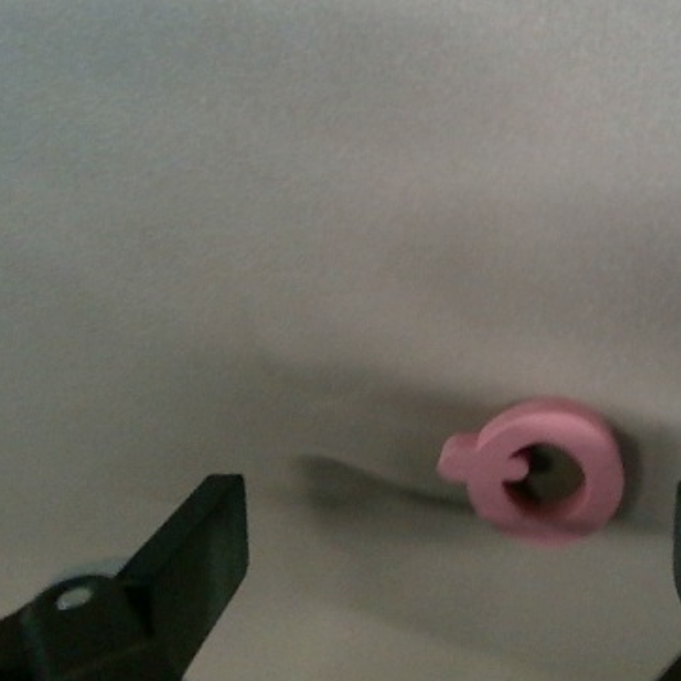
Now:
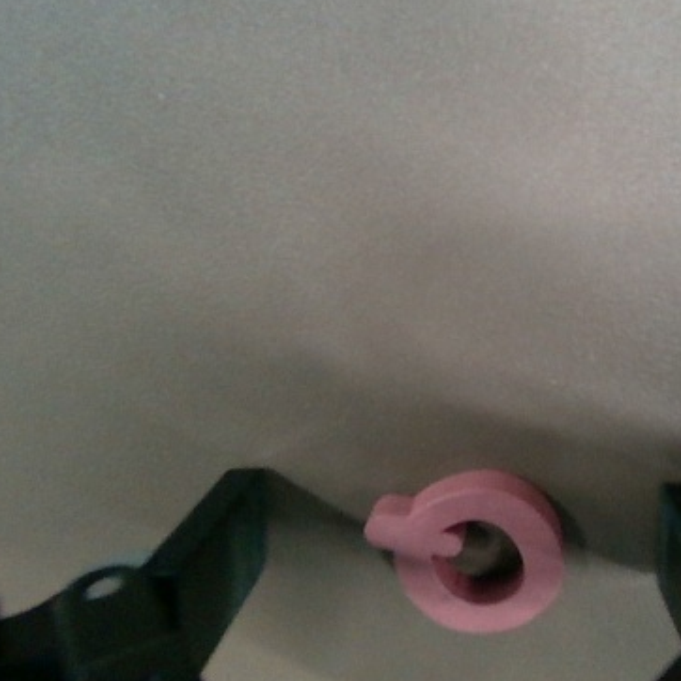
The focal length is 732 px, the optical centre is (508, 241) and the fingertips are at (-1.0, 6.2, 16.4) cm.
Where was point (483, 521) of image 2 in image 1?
[544, 443]
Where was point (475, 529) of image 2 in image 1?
[538, 451]
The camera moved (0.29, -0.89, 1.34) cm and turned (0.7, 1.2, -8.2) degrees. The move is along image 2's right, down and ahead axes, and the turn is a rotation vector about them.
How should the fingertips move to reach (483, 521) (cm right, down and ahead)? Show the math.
Match in image 1: (544, 443)
Lens distortion: small
With the camera's turn undone = (544, 443) rotated by (-0.7, -1.2, 8.2) degrees = (499, 455)
Shift in y = 455 - 521 = -66 px
Pixels from centre = 455 - 241 = 214 px
Depth = (focal length * move down - pixels from centre * move ahead) / shift = (732 * (-0.89) - 214 * 1.34) / (-66) = (-651.48 - 286.76) / (-66) = -938.24 / (-66) = 14.2 cm
Right of the camera = (x - centre x) * depth / focal length = (483 - 508) * 14.2 / 732 = -0.5 cm
Down from the camera = (y - centre y) * depth / focal length = (521 - 241) * 14.2 / 732 = 5.4 cm
Offset = (right, down, depth) - fingertips = (-0.5, 5.4, 14.2) - (-1.0, 6.2, 16.4) = (0.5, -0.8, -2.2) cm
Between the fingers? yes
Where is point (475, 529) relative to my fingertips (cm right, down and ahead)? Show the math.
Match in image 1: (538, 451)
Lens distortion: small
With the camera's turn undone = (538, 451) rotated by (-0.7, -1.2, 8.2) degrees = (492, 462)
Shift in y = 462 - 529 = -67 px
Pixels from centre = 462 - 241 = 221 px
Depth = (focal length * move down - pixels from centre * move ahead) / shift = (732 * (-0.89) - 221 * 1.34) / (-67) = (-651.48 - 296.14) / (-67) = -947.62 / (-67) = 14.1 cm
Right of the camera = (x - centre x) * depth / focal length = (475 - 508) * 14.1 / 732 = -0.6 cm
Down from the camera = (y - centre y) * depth / focal length = (529 - 241) * 14.1 / 732 = 5.5 cm
Offset = (right, down, depth) - fingertips = (-0.6, 5.5, 14.1) - (-1.0, 6.2, 16.4) = (0.4, -0.7, -2.3) cm
Between the fingers? yes
